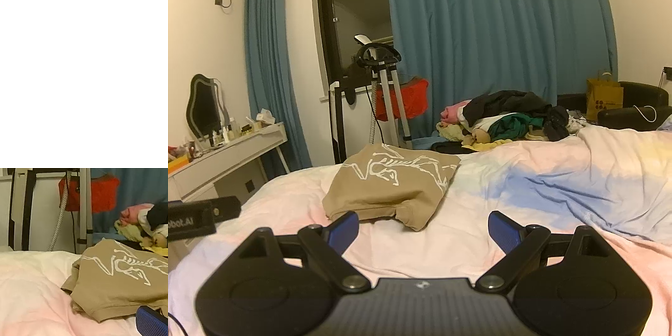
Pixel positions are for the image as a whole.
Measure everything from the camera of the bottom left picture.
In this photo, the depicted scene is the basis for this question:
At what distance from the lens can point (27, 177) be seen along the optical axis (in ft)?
3.867

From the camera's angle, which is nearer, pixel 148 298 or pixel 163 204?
pixel 148 298

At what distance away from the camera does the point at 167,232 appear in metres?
1.198

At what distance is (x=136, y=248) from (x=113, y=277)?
0.842 meters

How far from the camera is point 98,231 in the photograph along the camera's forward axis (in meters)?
1.619

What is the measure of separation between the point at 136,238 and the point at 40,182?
87.5cm

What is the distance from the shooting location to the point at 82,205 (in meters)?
1.135

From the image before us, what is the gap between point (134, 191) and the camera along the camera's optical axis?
5.191 feet

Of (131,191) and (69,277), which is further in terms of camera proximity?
(131,191)

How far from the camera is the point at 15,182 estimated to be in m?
1.421

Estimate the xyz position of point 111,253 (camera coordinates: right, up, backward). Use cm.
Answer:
(6.4, -0.3, -53.2)

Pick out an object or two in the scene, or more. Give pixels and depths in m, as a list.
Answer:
- tan sweatshirt (125, 284): 0.445 m
- bed (15, 281): 0.535 m
- garment steamer (82, 192): 1.113 m

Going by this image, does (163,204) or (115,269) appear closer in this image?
(115,269)

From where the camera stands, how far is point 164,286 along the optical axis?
43.1 cm

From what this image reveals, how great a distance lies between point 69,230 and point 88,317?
1.292m

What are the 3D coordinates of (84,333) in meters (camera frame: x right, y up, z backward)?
(0.002, -0.142, -0.379)

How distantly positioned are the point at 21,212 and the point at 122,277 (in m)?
0.964

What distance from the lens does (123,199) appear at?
1595 millimetres
